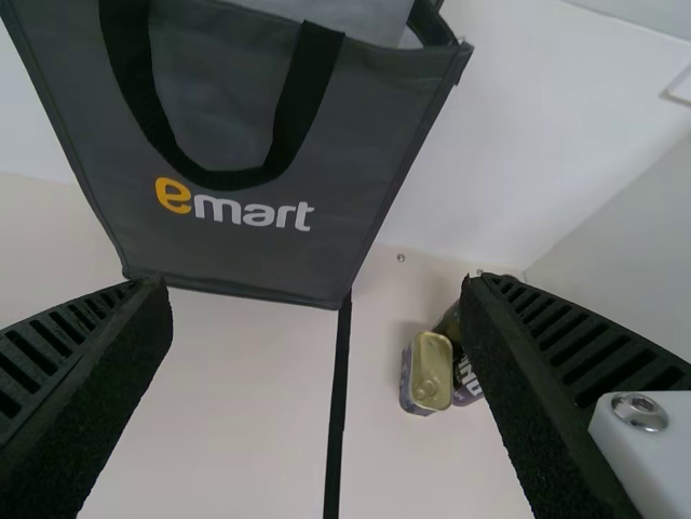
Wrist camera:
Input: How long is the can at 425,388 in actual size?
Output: 0.105m
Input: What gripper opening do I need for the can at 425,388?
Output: 0.065m
